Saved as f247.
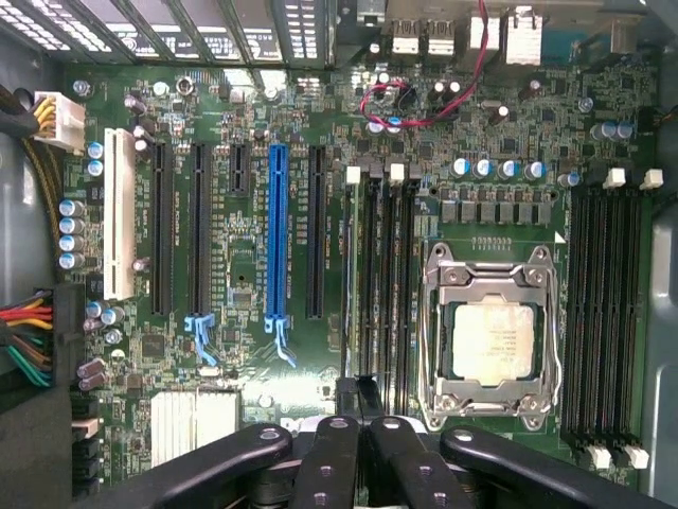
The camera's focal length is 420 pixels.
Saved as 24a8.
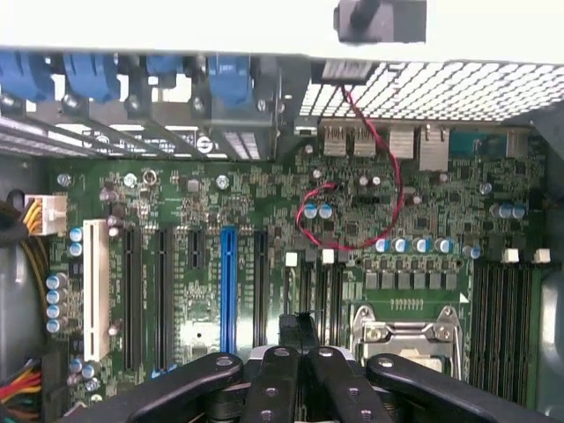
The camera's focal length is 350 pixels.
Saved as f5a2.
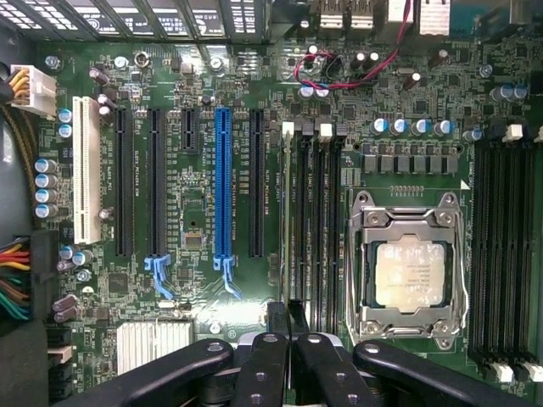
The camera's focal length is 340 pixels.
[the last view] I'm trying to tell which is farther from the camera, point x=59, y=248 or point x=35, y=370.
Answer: point x=59, y=248
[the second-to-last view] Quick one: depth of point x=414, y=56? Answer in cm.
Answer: 7.3
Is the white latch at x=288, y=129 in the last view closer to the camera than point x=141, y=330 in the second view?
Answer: yes
